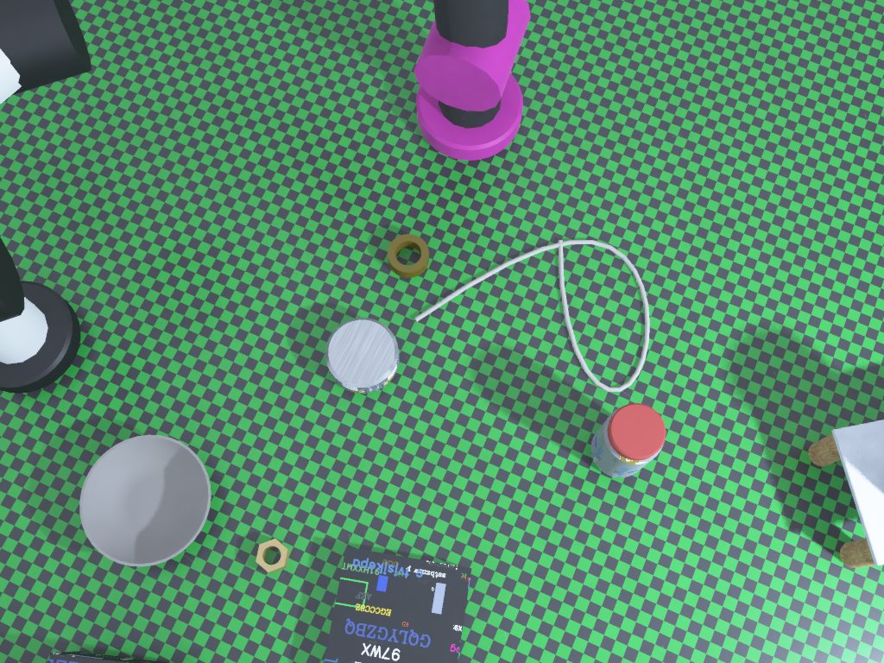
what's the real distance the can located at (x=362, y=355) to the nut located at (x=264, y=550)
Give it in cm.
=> 24.3
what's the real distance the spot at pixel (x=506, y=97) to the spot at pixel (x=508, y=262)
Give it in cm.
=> 21.5
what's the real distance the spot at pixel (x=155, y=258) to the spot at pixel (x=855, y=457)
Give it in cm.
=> 83.8
